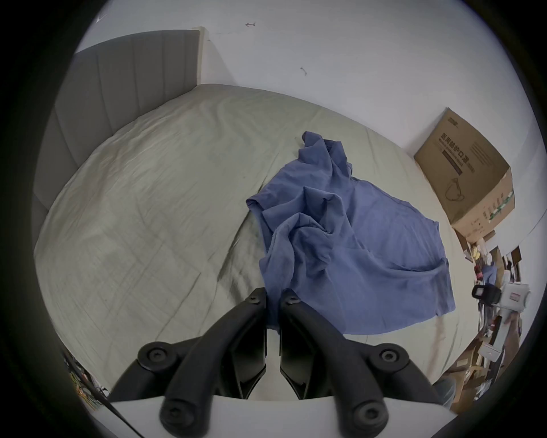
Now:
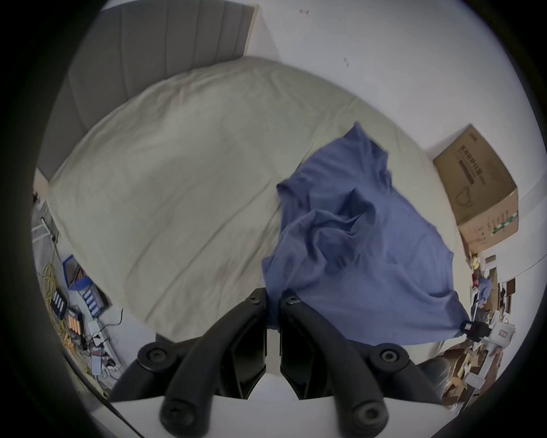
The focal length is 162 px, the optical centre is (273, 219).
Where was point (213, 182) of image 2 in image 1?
[142, 287]
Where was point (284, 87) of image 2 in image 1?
[230, 121]
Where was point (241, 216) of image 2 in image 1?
[171, 325]
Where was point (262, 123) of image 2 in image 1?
[192, 189]
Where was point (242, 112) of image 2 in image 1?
[173, 177]
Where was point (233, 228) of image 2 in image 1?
[167, 338]
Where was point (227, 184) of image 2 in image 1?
[154, 288]
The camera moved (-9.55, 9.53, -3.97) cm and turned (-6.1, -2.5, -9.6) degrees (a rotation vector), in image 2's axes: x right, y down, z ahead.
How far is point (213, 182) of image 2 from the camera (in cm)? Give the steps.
In image 1: (142, 287)
Lens distortion: too large to triangulate
Depth ≈ 21.1 cm
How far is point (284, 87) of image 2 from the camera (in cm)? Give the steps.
In image 1: (230, 121)
Lens distortion: too large to triangulate
Depth ≈ 43.0 cm
